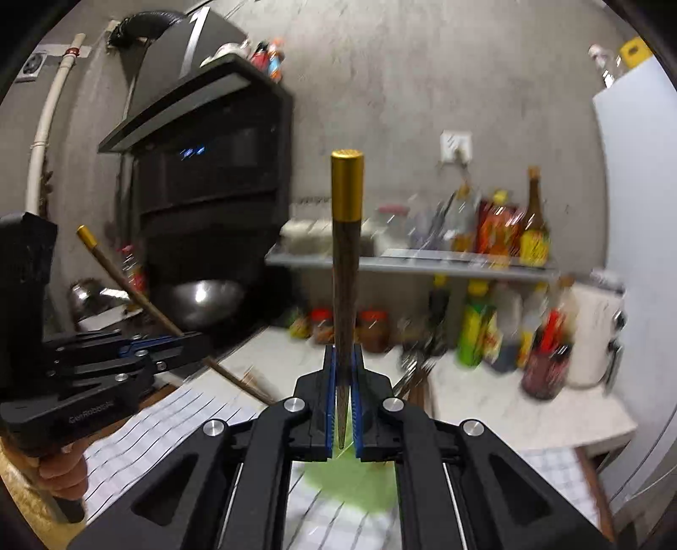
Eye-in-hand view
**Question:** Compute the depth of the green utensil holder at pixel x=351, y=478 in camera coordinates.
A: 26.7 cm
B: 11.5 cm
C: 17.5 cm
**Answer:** A

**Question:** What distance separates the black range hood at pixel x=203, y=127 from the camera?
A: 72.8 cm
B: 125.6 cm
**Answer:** A

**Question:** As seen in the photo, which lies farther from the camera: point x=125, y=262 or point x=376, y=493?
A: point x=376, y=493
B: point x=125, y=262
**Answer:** B

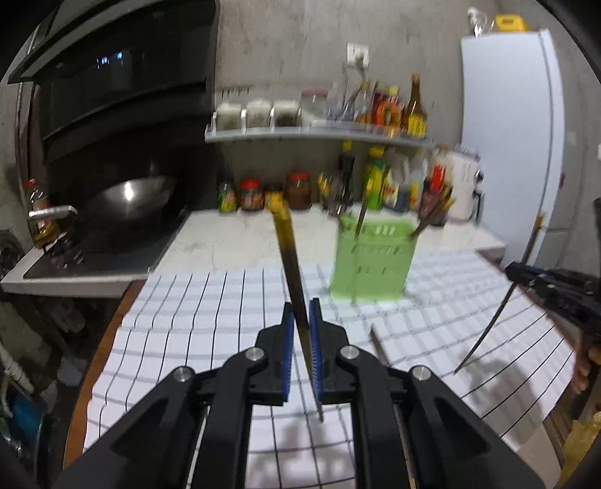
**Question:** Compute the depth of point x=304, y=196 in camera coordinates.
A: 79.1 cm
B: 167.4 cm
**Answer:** A

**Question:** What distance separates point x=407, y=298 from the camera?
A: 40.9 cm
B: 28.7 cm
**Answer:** A

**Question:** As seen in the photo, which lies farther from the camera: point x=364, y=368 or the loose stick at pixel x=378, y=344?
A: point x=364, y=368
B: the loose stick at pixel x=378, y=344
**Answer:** B

